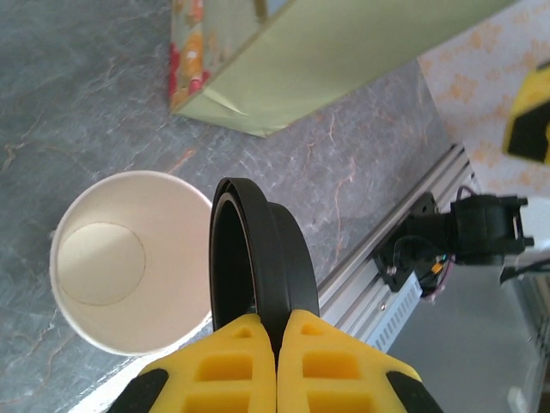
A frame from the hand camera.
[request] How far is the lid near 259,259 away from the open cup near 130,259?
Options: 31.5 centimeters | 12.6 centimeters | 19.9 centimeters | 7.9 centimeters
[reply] 19.9 centimeters
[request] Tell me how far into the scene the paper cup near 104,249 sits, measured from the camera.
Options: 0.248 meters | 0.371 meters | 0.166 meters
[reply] 0.248 meters
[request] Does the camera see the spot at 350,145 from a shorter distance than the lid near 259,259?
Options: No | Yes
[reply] No
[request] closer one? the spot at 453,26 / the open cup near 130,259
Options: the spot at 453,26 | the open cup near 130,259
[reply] the spot at 453,26
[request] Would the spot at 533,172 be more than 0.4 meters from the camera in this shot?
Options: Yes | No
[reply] Yes
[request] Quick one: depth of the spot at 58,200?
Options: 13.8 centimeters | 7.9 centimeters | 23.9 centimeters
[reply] 23.9 centimeters
